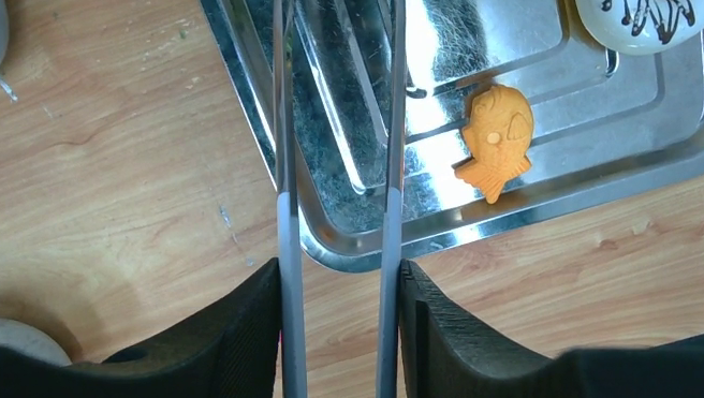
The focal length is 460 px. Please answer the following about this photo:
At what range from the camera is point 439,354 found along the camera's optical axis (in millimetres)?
75

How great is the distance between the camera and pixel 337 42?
244 mm

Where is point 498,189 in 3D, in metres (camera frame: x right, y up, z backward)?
(0.082, 0.005, -0.255)

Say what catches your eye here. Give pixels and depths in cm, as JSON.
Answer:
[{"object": "orange fish pastry", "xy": [496, 139], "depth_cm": 24.1}, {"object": "steel tray", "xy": [576, 199], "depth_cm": 25.9}]

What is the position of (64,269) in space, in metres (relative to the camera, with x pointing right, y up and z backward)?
(-0.183, -0.045, -0.295)

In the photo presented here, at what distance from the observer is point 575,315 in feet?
0.958

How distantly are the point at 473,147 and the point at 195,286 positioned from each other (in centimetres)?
19.1

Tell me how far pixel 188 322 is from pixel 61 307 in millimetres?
268

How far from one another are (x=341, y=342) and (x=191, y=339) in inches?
9.18

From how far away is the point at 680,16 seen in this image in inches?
8.05

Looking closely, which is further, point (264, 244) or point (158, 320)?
point (158, 320)

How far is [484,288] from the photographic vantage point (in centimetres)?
28.8

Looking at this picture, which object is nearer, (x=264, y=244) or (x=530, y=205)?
(x=530, y=205)

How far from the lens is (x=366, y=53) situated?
9.64 inches

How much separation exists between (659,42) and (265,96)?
0.193 metres

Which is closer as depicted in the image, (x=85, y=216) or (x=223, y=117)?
(x=223, y=117)

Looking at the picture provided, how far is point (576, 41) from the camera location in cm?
24.0

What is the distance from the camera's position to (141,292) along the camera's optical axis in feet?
0.977
